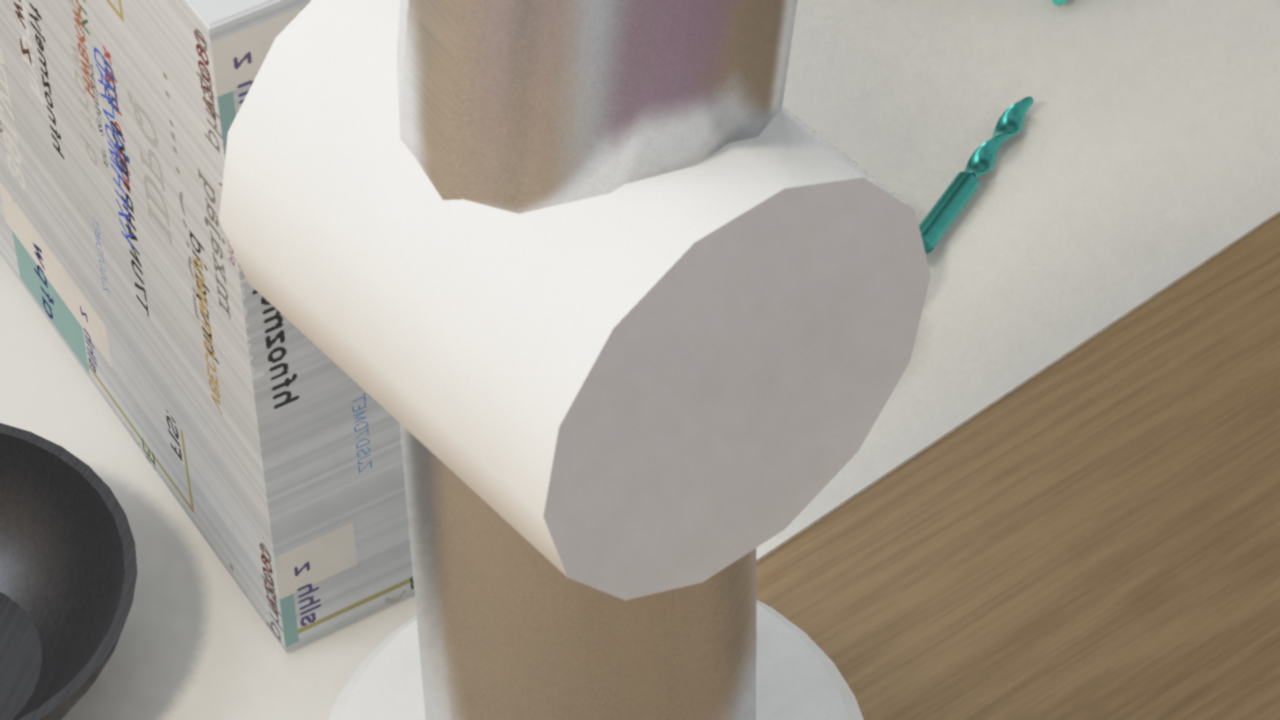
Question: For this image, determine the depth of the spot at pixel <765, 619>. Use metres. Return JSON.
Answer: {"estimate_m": 0.981}

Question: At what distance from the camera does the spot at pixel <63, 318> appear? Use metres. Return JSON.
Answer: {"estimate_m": 1.088}

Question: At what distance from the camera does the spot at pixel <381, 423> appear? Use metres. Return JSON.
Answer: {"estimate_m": 0.986}

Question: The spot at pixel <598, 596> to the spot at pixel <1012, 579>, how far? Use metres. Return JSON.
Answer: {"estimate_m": 0.208}

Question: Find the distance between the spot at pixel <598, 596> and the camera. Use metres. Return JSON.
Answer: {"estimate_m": 0.855}

